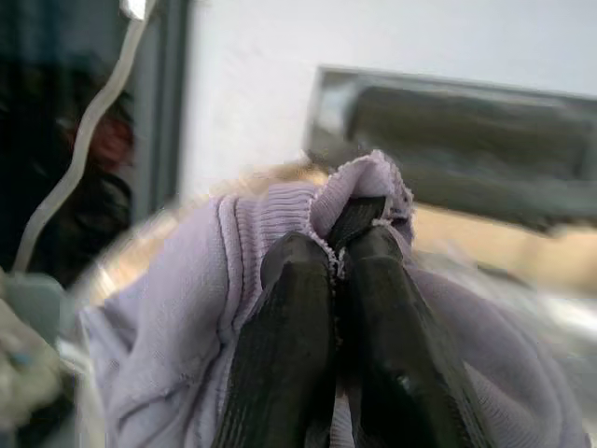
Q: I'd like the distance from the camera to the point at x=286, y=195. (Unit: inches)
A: Approximately 3.9 in.
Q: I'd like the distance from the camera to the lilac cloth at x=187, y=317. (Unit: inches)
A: Approximately 3.7 in.
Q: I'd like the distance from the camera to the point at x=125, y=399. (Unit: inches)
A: Approximately 3.7 in.
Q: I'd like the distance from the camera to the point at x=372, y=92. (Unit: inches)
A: Approximately 20.4 in.
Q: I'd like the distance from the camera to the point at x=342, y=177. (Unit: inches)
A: Approximately 3.8 in.
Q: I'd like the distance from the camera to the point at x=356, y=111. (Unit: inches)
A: Approximately 20.8 in.
